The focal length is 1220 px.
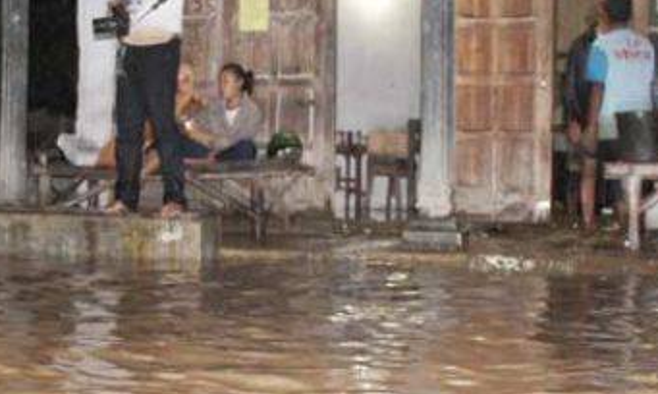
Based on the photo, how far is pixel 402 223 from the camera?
36.4 ft

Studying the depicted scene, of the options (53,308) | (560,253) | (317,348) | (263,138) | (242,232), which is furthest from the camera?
(263,138)

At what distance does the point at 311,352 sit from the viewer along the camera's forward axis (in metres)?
4.61

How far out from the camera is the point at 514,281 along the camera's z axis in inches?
295

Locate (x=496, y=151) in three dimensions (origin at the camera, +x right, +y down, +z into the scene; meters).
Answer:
(1.55, -0.42, 11.47)

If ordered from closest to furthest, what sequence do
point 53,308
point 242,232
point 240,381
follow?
point 240,381 → point 53,308 → point 242,232

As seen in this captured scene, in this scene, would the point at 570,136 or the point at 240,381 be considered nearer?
the point at 240,381

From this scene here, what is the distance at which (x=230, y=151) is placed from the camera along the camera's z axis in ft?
31.7

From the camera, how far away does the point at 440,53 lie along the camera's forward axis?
8.96m

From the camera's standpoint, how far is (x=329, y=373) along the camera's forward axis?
4174 mm

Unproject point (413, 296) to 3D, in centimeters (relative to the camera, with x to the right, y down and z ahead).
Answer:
(44, 52, 651)

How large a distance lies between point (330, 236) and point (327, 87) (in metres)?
2.73

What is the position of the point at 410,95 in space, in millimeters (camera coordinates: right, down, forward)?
(953, -1197, 14509)

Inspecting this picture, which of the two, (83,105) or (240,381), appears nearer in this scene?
(240,381)

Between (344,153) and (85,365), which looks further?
(344,153)

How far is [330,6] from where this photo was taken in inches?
466

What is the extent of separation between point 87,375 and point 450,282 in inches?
141

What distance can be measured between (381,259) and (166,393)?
474cm

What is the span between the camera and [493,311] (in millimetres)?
5946

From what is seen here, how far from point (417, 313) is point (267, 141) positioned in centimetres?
621

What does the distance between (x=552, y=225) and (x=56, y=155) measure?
4842 millimetres

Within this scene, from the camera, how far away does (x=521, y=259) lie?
26.7 ft

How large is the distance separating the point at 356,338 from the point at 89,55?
26.2 feet
